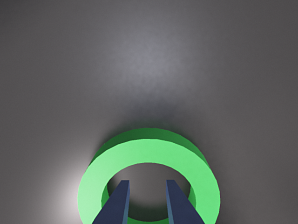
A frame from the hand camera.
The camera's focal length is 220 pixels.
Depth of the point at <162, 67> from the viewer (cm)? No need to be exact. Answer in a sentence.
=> Measured from the camera, the point at <162, 67> is 17 centimetres away.
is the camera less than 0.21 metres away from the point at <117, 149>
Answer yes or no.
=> yes
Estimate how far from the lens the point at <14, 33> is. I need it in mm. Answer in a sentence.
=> Seen from the camera, the point at <14, 33> lies at a depth of 162 millimetres.
